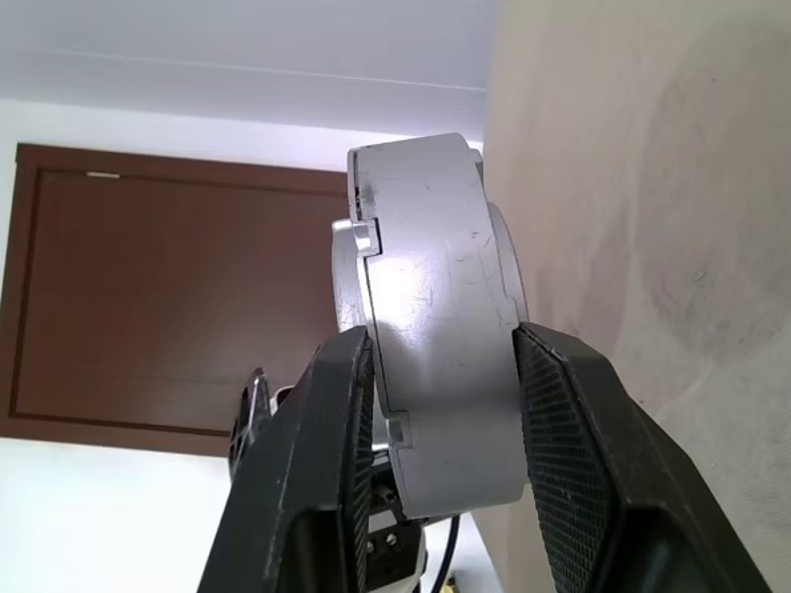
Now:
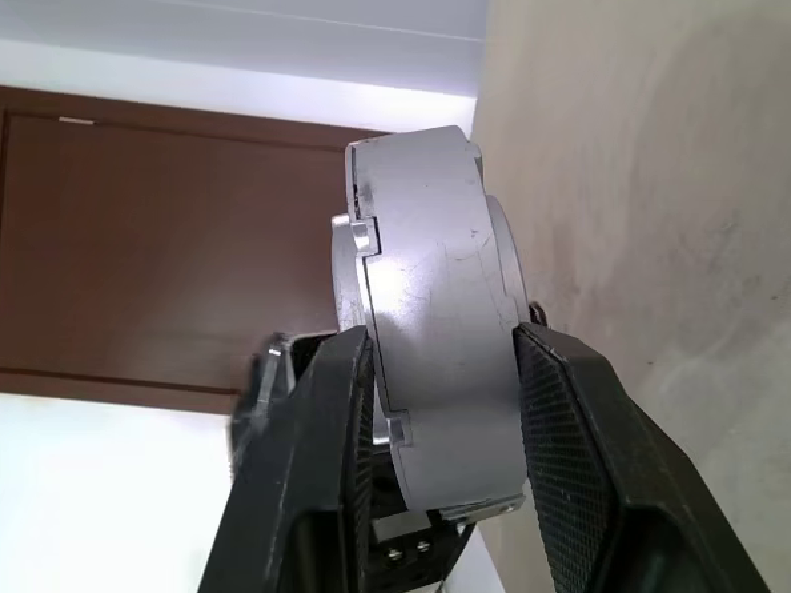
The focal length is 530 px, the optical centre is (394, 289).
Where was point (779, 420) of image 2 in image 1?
[750, 454]
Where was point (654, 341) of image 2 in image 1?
[644, 382]
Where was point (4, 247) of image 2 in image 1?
[31, 295]
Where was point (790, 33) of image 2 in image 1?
[737, 110]
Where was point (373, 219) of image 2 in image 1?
moved
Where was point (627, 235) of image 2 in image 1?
[617, 282]
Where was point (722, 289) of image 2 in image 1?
[698, 333]
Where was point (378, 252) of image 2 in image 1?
moved
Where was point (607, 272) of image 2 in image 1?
[602, 316]
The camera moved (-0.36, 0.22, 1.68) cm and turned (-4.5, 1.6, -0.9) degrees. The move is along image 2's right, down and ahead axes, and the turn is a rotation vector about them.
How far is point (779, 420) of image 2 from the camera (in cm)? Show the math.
Match in image 1: (750, 454)
Lens distortion: small
Corrected for the turn = (750, 454) rotated by (4.5, -1.6, 0.9) degrees = (720, 412)
Shift in x = 720 - 779 = -59 px
Pixels from centre = 720 - 394 = 326 px
Depth = (focal length · move right - pixels from centre · move ahead) / shift = (530 · (-0.36) - 326 · 1.68) / (-59) = (-190.8 - 547.68) / (-59) = -738.48 / (-59) = 12.5 cm
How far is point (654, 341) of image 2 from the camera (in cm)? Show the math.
Match in image 1: (644, 382)
Lens distortion: small
Corrected for the turn = (644, 382) rotated by (4.5, -1.6, 0.9) degrees = (622, 342)
Shift in x = 622 - 654 = -32 px
Pixels from centre = 622 - 394 = 228 px
Depth = (focal length · move right - pixels from centre · move ahead) / shift = (530 · (-0.36) - 228 · 1.68) / (-32) = (-190.8 - 383.04) / (-32) = -573.84 / (-32) = 17.9 cm
